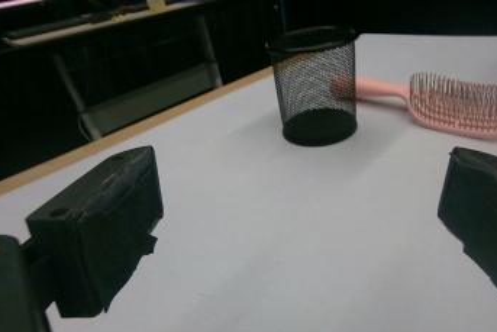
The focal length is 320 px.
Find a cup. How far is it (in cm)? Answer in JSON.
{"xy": [312, 51], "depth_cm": 27.5}
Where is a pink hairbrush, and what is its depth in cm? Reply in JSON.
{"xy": [468, 109], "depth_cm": 30.8}
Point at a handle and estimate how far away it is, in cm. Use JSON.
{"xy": [370, 87], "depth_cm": 38.4}
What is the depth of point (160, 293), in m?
0.20
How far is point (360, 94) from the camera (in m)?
0.40
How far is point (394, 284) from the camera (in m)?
0.18
